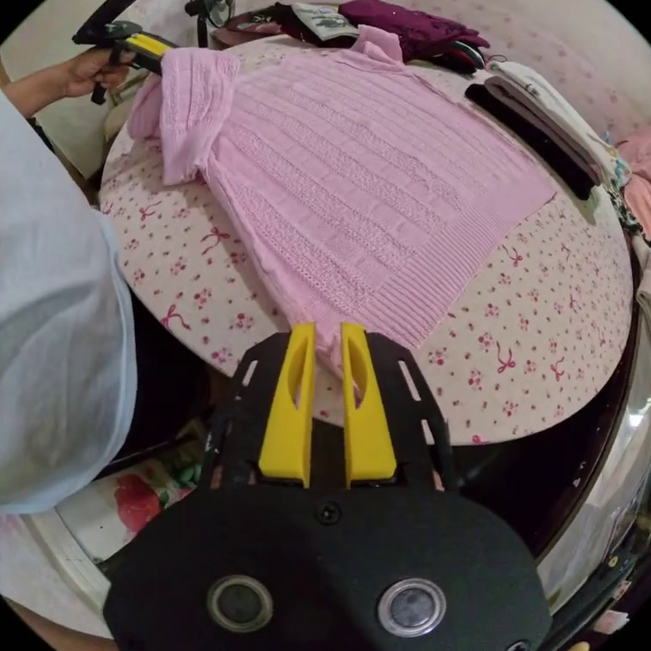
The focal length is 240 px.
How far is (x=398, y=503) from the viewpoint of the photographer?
0.148 feet

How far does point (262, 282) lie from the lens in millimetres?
217

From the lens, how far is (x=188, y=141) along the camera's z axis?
24.1 centimetres

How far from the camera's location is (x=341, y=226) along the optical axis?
22.8cm

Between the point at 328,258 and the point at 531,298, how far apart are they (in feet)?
0.82

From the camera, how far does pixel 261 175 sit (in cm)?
24.7

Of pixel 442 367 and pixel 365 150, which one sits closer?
pixel 442 367

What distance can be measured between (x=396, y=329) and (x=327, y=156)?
22.6 centimetres

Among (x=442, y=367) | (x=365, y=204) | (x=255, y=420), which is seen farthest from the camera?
(x=365, y=204)

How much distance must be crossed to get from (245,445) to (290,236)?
0.20m

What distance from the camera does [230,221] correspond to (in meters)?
0.23

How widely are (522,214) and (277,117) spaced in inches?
15.32

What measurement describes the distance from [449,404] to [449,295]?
10.6cm

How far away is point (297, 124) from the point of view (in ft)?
0.89

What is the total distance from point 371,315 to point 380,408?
0.14 meters

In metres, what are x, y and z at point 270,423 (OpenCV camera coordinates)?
(-0.017, 0.031, 0.071)

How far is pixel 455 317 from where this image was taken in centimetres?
21.7

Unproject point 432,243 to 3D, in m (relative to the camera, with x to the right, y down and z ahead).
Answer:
(0.112, -0.086, 0.232)

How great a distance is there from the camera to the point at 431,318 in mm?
214

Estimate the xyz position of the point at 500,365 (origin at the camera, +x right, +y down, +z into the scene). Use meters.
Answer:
(0.179, 0.040, 0.207)

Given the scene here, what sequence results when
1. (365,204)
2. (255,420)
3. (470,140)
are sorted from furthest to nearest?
(470,140), (365,204), (255,420)

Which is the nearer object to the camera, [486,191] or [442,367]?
[442,367]
